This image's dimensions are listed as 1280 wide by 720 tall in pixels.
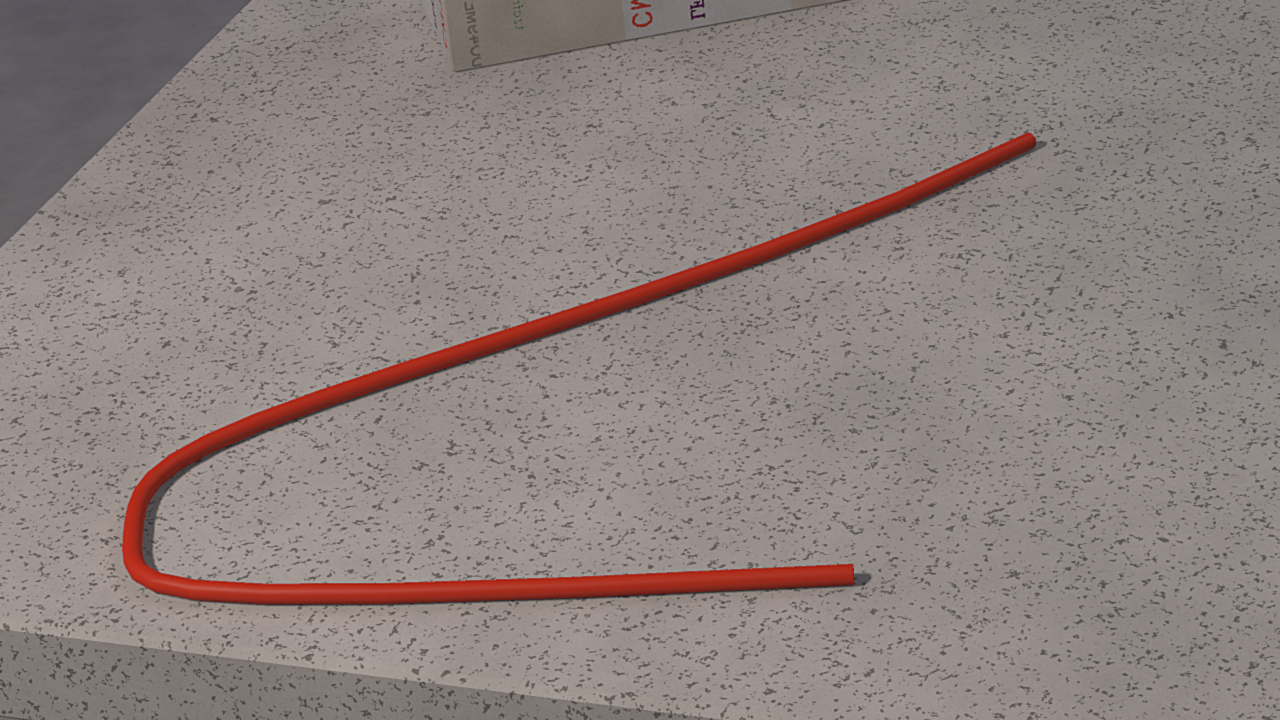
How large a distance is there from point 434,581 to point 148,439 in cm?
11.6

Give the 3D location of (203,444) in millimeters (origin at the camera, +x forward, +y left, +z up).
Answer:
(872, 111, -21)

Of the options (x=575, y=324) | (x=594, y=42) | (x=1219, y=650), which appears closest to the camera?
(x=1219, y=650)

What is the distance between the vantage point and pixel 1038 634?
2.532 ft

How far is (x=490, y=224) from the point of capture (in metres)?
0.972

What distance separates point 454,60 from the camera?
3.481 feet

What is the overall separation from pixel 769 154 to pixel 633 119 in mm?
50

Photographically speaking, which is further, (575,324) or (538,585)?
(575,324)

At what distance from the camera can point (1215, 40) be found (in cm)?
103.3

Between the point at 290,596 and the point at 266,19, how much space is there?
0.350 meters

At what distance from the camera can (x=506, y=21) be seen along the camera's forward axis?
41.69 inches

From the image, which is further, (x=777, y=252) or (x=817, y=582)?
(x=777, y=252)

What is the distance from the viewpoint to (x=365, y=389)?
2.926 ft

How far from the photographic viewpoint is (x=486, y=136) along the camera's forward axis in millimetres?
1022

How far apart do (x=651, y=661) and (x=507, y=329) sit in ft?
0.512

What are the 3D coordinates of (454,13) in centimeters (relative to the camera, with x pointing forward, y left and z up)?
(105.4, 5.7, 10.6)

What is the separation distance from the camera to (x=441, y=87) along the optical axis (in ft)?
3.462

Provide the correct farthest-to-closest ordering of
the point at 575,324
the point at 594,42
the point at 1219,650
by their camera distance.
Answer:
1. the point at 594,42
2. the point at 575,324
3. the point at 1219,650

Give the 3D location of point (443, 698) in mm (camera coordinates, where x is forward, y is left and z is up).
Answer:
(782, 45, -77)

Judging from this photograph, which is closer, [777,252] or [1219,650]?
[1219,650]

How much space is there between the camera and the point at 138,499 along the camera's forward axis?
850mm

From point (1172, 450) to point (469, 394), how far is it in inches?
7.18

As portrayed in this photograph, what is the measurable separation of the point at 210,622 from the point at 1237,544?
0.240 m
